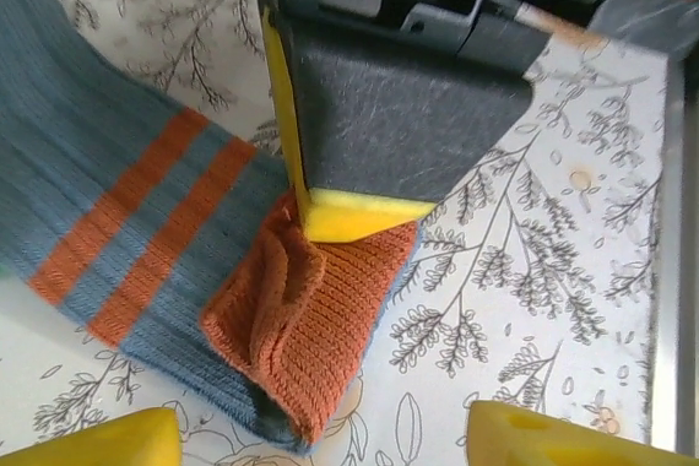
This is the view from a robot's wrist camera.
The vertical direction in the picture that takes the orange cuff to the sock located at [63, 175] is up.
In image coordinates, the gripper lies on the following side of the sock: right.
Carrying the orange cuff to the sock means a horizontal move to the left in the frame.
